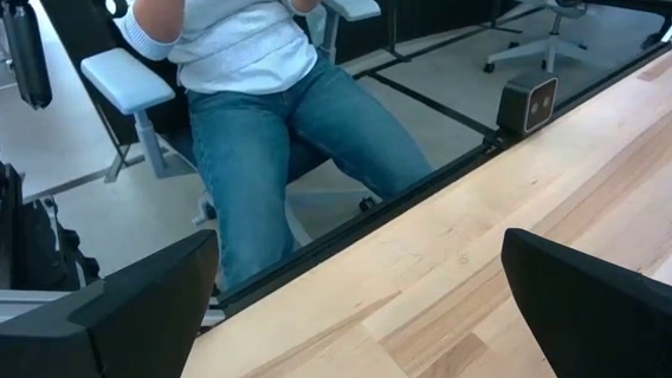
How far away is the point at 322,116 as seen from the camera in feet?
2.165

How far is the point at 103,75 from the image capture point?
1.859ft

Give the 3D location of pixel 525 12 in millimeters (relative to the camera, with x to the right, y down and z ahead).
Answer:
(1256, -1171, 2517)

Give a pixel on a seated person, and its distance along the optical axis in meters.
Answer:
[262,80], 0.648 meters

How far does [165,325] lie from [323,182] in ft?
3.837

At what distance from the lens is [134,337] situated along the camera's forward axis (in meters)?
0.069

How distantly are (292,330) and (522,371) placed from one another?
0.427 feet

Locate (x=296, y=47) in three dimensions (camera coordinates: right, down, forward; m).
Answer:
(-0.070, -0.248, 0.671)

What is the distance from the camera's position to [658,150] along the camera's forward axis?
33.2 centimetres

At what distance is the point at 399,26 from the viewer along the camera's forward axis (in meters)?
2.263

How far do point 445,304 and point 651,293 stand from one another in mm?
179

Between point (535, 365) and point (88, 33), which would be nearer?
point (535, 365)

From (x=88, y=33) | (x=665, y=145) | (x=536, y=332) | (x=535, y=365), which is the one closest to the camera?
(x=536, y=332)

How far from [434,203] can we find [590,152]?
0.516 feet

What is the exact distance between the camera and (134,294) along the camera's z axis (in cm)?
6.9

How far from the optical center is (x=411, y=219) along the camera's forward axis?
0.297 meters

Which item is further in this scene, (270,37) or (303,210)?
(303,210)

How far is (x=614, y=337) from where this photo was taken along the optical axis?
7.1 cm
